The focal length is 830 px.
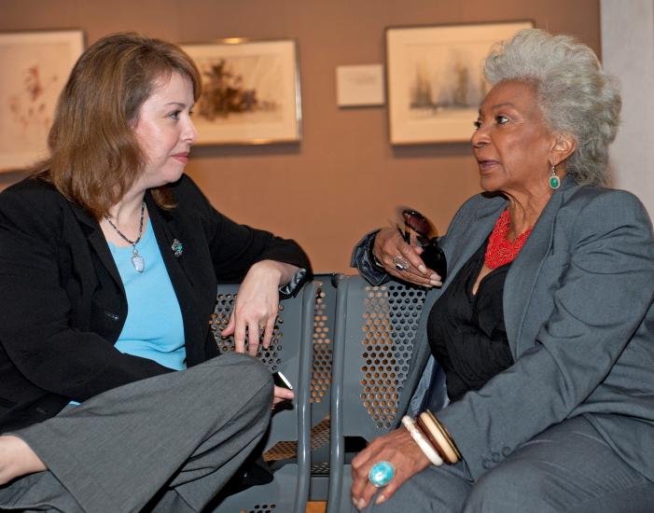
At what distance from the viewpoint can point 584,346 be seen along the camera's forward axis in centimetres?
205

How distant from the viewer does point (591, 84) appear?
8.23 ft

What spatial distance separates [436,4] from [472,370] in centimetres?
509

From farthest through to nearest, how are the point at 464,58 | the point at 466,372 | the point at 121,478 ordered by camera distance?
the point at 464,58, the point at 466,372, the point at 121,478

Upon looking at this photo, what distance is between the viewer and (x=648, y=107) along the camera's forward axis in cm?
441

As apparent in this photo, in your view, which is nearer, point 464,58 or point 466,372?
point 466,372

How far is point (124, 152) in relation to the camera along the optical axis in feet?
7.89

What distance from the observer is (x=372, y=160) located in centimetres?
692

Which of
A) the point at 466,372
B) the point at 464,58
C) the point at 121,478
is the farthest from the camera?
the point at 464,58

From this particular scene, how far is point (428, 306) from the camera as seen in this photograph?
255 centimetres

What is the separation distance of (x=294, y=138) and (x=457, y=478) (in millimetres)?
5083

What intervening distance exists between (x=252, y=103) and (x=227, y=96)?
0.71 ft

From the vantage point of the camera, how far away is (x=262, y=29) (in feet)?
22.7

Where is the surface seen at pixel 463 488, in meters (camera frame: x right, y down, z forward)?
(0.34, 0.58, 2.09)

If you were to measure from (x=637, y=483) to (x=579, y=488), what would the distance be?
20cm

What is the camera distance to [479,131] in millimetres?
2602

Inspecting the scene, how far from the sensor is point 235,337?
8.19ft

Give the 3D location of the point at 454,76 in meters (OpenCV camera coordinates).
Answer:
(1.05, -1.48, 6.81)

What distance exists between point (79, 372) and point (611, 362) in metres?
1.33

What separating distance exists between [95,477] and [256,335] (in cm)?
73

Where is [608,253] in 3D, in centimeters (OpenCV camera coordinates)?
(72, -1, 211)

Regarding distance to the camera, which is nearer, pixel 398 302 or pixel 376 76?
pixel 398 302
